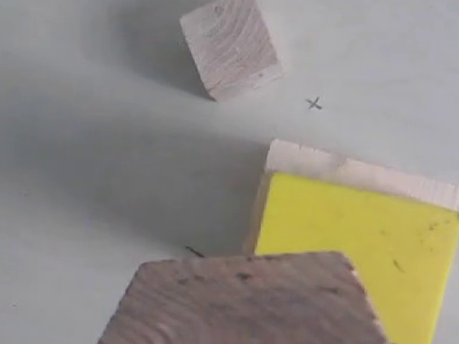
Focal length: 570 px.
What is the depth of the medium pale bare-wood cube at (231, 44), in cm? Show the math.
Physical size: about 3.8 cm
Edges: (194, 59), (268, 31)
Size in pixels = sqrt((268 - 194)^2 + (59 - 31)^2) = 79 px
Depth = focal length * physical size / size in pixels = 570 * 3.8 / 79 = 27.4 cm
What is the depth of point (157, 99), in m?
0.324
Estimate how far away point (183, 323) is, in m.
0.099
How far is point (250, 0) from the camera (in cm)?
27.4
